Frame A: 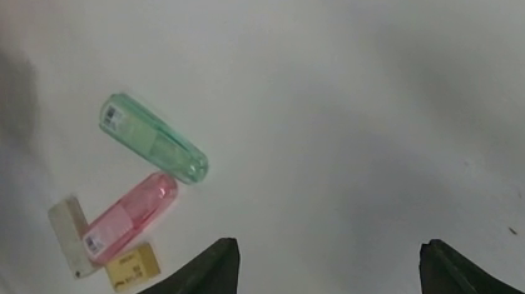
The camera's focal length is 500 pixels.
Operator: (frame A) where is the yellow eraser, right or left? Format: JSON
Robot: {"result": "left"}
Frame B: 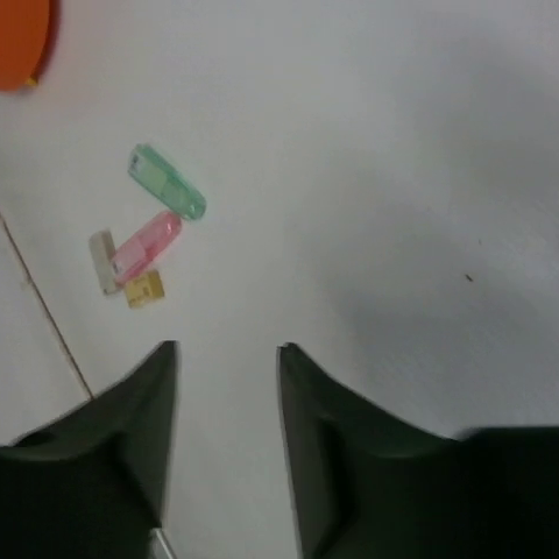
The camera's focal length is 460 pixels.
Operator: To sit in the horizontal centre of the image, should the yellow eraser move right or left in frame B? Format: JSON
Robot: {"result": "right"}
